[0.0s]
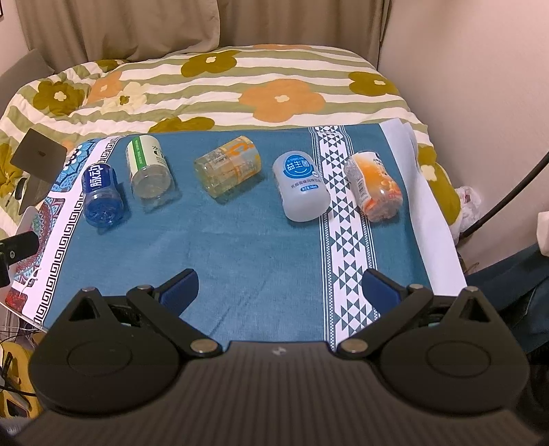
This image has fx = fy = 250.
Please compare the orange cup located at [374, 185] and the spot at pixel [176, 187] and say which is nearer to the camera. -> The orange cup located at [374, 185]
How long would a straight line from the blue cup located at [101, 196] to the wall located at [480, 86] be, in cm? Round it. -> 100 cm
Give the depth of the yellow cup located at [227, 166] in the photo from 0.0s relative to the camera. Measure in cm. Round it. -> 33 cm
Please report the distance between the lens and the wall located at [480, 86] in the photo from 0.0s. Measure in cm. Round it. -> 54 cm
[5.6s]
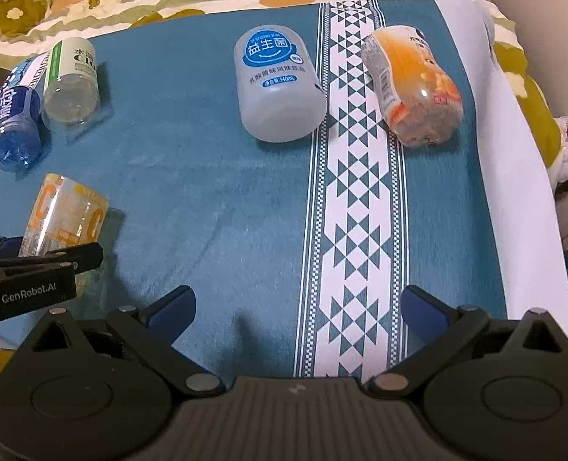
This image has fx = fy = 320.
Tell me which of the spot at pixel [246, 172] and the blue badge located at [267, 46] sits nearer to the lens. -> The blue badge located at [267, 46]
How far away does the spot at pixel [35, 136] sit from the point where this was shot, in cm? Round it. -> 25 cm
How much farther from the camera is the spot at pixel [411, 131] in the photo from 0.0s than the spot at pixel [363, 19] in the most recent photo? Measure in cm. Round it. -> 12 cm
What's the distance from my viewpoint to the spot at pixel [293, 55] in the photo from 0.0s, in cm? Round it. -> 102 cm
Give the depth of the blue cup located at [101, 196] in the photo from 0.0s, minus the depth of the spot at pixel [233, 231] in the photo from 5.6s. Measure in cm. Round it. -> 7 cm
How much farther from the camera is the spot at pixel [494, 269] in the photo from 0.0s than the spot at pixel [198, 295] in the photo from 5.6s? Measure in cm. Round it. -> 14 cm
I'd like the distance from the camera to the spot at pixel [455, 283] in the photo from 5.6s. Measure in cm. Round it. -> 19 cm
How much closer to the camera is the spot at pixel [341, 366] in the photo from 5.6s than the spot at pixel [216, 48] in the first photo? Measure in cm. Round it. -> 92 cm
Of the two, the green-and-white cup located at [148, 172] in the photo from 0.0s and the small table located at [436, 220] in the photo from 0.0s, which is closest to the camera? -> The small table
